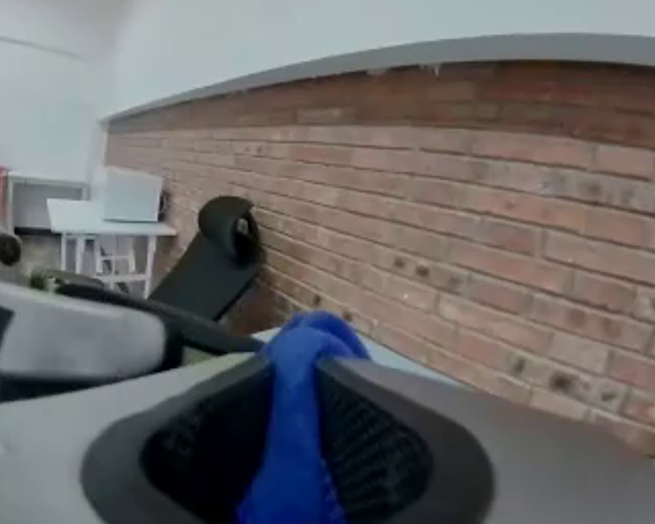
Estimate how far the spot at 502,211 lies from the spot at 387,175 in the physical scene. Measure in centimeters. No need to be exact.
28 cm
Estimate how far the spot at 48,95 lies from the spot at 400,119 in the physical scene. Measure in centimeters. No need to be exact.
346 cm
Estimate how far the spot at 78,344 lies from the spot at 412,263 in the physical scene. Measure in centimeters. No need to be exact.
68 cm
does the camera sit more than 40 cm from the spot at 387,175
yes
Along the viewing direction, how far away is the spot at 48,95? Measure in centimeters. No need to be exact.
205 cm
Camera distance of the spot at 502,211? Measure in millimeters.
576 mm
